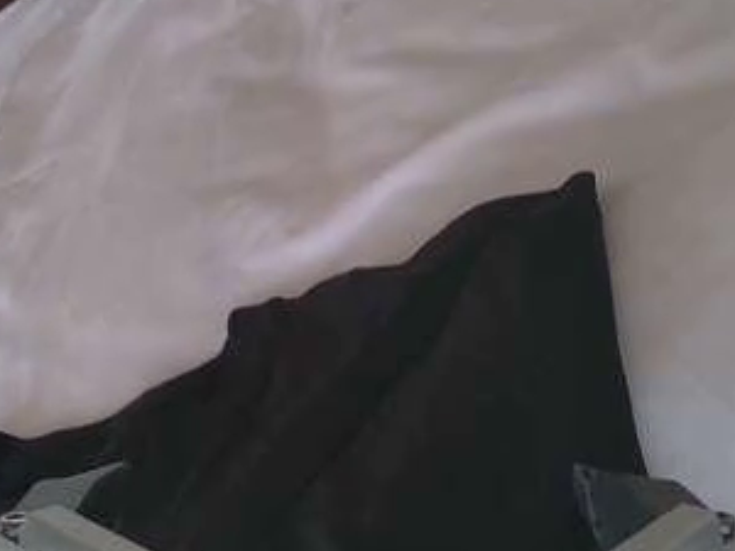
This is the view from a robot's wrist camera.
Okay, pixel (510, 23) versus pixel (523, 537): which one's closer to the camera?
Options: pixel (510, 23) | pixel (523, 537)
pixel (523, 537)
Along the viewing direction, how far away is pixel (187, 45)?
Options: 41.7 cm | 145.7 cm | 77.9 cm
77.9 cm
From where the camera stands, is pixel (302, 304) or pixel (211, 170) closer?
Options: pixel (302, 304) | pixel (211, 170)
pixel (302, 304)
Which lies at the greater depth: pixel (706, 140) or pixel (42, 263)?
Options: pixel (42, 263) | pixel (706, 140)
pixel (42, 263)
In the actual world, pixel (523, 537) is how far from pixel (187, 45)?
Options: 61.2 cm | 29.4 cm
61.2 cm
